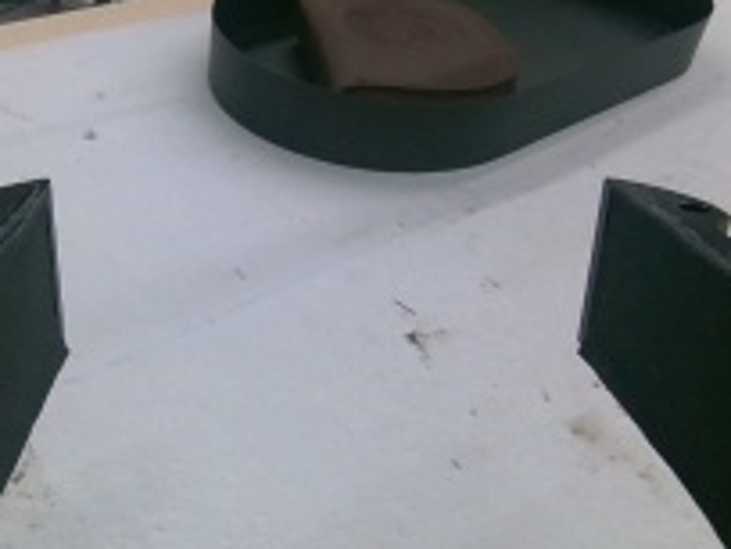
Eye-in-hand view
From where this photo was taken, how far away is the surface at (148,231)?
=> Approximately 10.1 in.
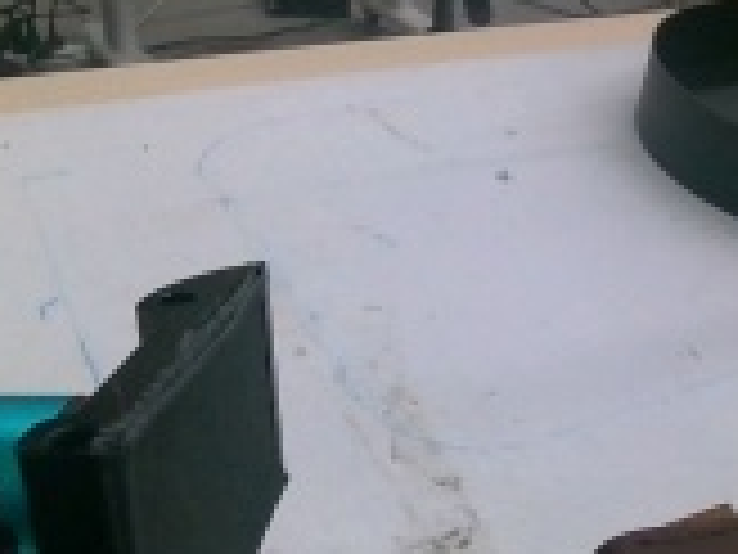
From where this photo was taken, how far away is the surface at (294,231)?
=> Approximately 11.8 in.
